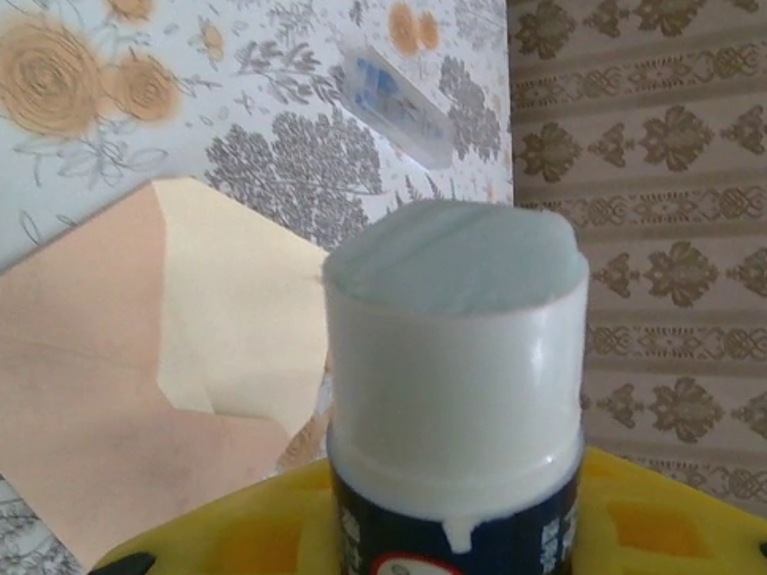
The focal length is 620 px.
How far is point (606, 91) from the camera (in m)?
0.675
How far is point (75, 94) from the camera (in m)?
0.243
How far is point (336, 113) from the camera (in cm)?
39.2
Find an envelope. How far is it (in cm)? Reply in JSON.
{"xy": [62, 363], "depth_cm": 23.3}
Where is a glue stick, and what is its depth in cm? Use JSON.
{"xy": [457, 298], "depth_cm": 4.6}
